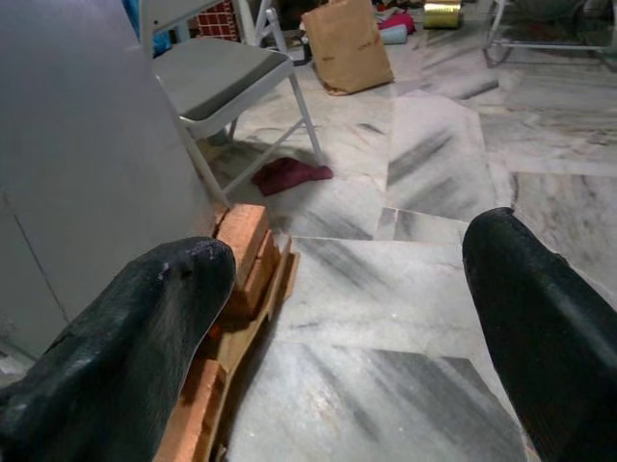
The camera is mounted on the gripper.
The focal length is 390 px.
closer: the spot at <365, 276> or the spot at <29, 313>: spot at <29, 313>
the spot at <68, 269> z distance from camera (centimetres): 47.1
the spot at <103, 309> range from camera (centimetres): 6.2
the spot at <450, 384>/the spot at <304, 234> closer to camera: spot at <450, 384>
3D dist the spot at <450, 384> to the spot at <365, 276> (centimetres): 31.6
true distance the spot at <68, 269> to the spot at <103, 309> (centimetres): 48.5
